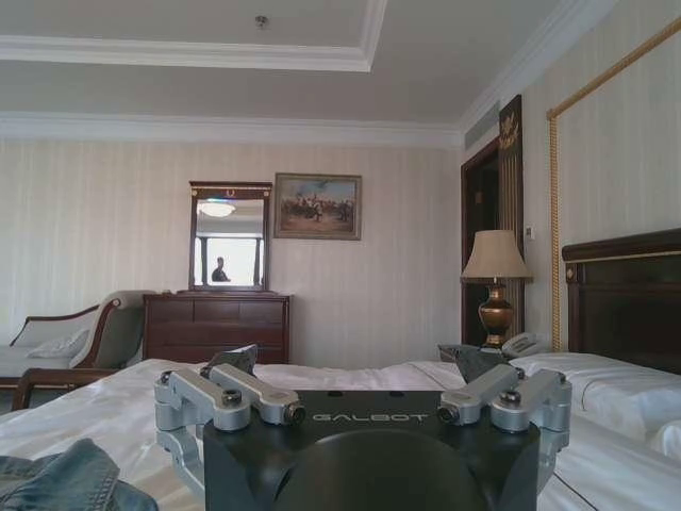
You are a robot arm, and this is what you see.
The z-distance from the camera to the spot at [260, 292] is 3.76 m.
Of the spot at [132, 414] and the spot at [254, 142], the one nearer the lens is the spot at [132, 414].
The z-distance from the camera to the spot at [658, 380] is 1.35 m.
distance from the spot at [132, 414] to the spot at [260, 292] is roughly 2.64 m
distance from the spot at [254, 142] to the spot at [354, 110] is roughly 0.98 m
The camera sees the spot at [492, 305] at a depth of 2.56 m.
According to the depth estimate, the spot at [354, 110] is 3.65 m from the camera.
